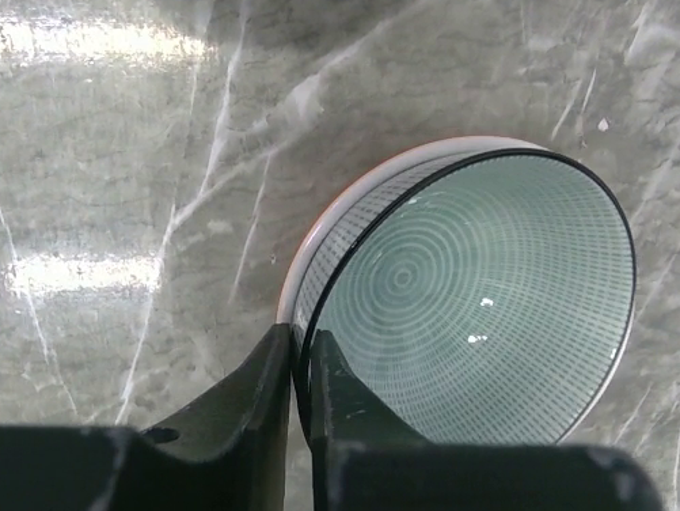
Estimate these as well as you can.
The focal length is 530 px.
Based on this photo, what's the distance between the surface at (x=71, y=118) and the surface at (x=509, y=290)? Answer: Around 16.4 centimetres.
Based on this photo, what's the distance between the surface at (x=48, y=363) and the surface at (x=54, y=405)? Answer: Around 1.9 centimetres.
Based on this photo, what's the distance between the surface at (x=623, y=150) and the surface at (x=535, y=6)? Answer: Around 7.0 centimetres.
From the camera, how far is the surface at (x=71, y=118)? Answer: Its depth is about 18.0 centimetres.
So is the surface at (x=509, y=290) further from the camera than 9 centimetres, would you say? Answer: Yes
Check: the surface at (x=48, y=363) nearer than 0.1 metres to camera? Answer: No
